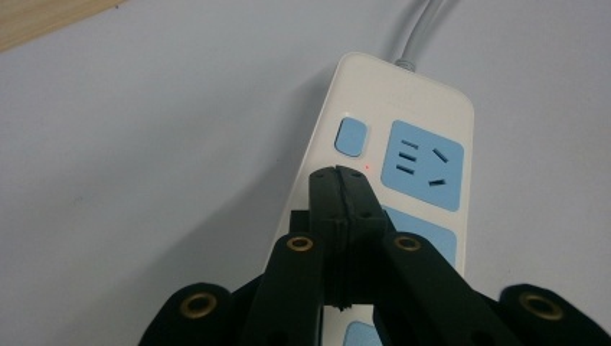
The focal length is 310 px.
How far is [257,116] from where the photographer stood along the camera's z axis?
160mm

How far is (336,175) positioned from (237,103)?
0.087m

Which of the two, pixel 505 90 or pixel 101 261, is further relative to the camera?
pixel 505 90

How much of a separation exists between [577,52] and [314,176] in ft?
0.871

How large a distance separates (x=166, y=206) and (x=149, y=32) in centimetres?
10.1

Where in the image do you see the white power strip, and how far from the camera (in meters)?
[402, 82], 0.148 meters

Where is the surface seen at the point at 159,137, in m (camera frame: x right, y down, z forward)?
(-0.068, -0.017, 0.145)

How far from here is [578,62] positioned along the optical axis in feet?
0.762

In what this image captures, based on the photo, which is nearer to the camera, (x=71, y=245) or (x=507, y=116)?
(x=71, y=245)

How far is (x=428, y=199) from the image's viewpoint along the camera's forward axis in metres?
0.124

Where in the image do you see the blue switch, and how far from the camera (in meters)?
(350,136), 0.130 meters

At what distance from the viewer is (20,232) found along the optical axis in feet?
0.391

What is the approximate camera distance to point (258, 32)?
0.184 m

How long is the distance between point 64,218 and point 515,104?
0.253m

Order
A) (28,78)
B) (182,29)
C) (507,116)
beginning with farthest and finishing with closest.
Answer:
(507,116) → (182,29) → (28,78)

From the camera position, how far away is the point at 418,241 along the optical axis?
7.3cm

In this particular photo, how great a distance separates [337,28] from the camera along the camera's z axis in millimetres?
198

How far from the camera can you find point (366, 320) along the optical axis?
83 millimetres

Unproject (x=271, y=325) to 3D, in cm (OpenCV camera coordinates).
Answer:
(-0.5, 2.4, 5.0)
